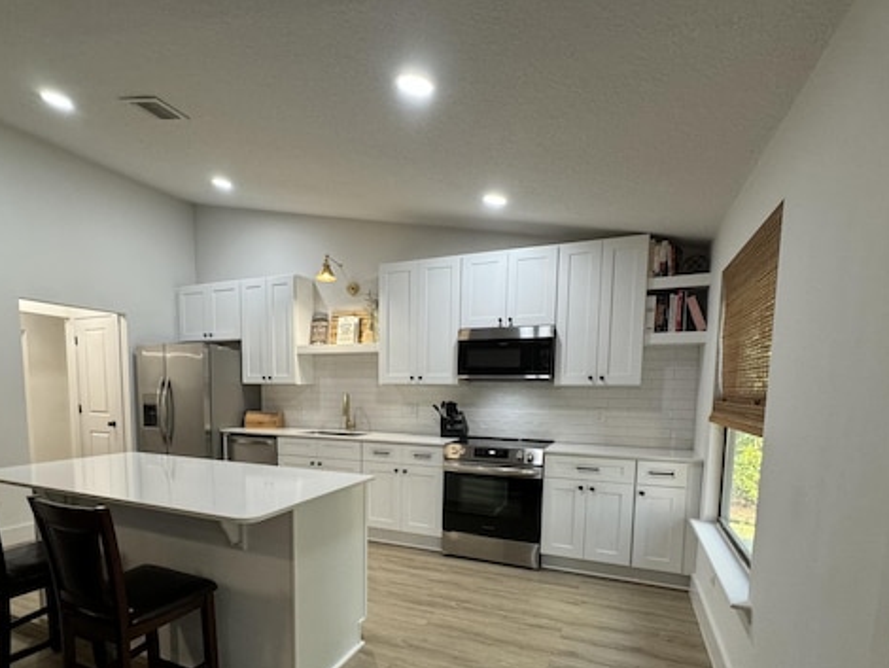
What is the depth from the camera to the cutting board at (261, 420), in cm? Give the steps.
Opposite edges: (243, 419), (284, 420)
Physical span across the view ≈ 42.6 cm
Apparent span = √((284 − 243)² + (420 − 419)²) = 41 px
Focal length ≈ 470 px
Depth = focal length × physical span / apparent span = 470 × 42.6 / 41 = 488.3 cm
